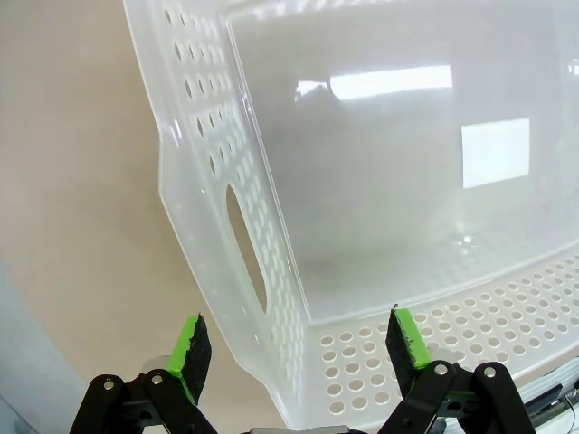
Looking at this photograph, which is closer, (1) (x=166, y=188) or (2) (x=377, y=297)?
(1) (x=166, y=188)

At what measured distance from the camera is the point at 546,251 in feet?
0.609

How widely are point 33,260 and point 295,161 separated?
0.195m

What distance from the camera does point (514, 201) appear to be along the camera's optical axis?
6.62 inches

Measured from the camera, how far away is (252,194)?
0.140 m

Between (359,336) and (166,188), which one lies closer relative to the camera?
(166,188)

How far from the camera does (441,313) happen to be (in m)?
0.186

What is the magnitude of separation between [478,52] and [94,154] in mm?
209

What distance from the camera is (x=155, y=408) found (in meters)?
0.083

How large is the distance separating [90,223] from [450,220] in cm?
20.9

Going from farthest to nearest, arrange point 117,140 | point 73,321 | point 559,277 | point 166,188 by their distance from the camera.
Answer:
point 73,321, point 559,277, point 117,140, point 166,188

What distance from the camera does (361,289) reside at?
191mm

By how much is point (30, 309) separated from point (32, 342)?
49 millimetres

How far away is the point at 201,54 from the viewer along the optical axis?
0.101 meters

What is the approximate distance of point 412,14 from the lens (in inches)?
4.96

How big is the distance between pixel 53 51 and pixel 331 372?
237 millimetres

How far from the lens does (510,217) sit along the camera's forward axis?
17.3 centimetres

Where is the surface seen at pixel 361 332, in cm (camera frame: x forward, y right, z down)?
(19.2, 4.5, 6.8)

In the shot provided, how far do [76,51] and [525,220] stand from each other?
0.923 feet

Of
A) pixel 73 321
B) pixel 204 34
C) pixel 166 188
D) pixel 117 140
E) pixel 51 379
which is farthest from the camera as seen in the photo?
pixel 51 379

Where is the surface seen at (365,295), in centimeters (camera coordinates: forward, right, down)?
(19.3, 4.7, 4.5)

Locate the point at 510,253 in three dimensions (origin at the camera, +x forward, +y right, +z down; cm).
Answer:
(18.5, 14.9, 2.1)

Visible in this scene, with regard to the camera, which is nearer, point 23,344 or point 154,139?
point 154,139
